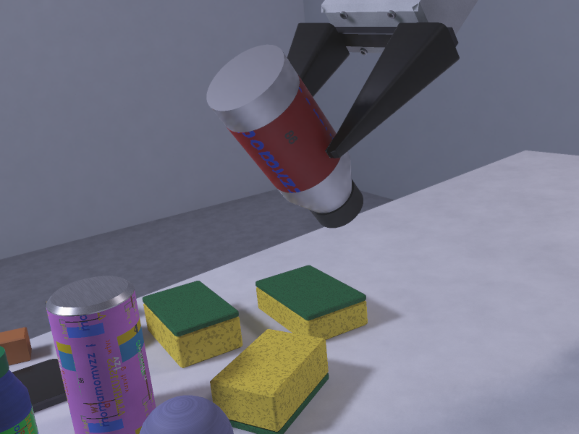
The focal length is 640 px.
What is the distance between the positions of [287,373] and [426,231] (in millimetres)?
458

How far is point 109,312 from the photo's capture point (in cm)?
46.7

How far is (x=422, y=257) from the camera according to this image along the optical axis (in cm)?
81.1

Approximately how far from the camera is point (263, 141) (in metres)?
0.30

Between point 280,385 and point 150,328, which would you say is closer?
point 280,385

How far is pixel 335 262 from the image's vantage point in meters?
0.82

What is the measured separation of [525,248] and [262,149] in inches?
23.38

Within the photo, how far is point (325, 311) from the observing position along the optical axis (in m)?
0.62

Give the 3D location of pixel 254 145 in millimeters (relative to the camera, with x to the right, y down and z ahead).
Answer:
(-17, -35, 308)

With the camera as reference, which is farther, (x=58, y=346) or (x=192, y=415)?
(x=58, y=346)

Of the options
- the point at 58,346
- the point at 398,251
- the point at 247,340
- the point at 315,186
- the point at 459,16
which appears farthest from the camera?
the point at 398,251

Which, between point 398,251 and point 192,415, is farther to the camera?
point 398,251

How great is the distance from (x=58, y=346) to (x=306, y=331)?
23.7 centimetres

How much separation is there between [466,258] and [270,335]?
0.33 m

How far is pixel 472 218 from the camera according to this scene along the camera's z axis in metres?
0.94

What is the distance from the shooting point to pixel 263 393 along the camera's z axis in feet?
1.58

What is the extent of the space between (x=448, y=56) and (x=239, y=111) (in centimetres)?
11.6

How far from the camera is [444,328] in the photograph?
63.0cm

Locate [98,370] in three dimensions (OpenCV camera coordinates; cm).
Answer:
(-14.2, 11.4, 47.3)

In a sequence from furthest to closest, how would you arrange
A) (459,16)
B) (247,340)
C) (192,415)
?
1. (247,340)
2. (192,415)
3. (459,16)

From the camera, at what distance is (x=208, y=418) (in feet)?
1.39

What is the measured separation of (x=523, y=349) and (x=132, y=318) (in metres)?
0.35

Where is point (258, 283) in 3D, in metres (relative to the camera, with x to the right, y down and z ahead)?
(-0.034, 0.073, 0.695)
